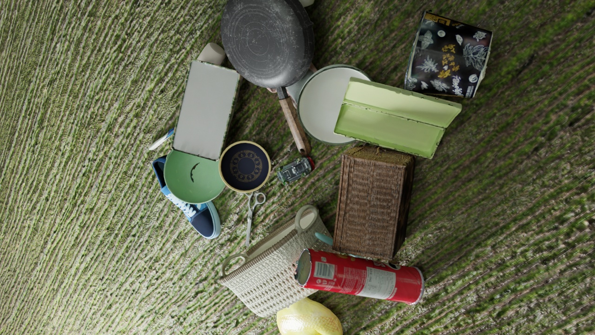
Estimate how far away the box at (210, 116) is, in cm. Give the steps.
Edge pixels: (217, 64), (195, 155)
Actual size parallel to the image plane ≈ 20.3 cm
Apparent size = √((217 − 195)² + (155 − 64)²) = 94 px
Focal length ≈ 430 px
Distance from the camera = focal length × actual size / apparent size = 430 × 20.3 / 94 = 92.9 cm
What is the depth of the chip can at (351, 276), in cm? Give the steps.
Edge pixels: (295, 267), (424, 288)
Actual size parallel to the image plane ≈ 23.8 cm
Apparent size = √((424 − 295)² + (288 − 267)²) = 131 px
Distance from the camera = focal length × actual size / apparent size = 430 × 23.8 / 131 = 78.1 cm
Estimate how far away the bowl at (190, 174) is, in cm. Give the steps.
Edge pixels: (165, 184), (225, 184)
Actual size parallel to the image plane ≈ 14.0 cm
Apparent size = 225 − 165 = 60 px
Distance from the camera = focal length × actual size / apparent size = 430 × 14.0 / 60 = 100.3 cm
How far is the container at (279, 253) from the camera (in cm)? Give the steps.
Edge pixels: (218, 282), (319, 214)
Actual size parallel to the image plane ≈ 25.3 cm
Apparent size = √((319 − 218)² + (282 − 214)²) = 122 px
Distance from the camera = focal length × actual size / apparent size = 430 × 25.3 / 122 = 89.2 cm
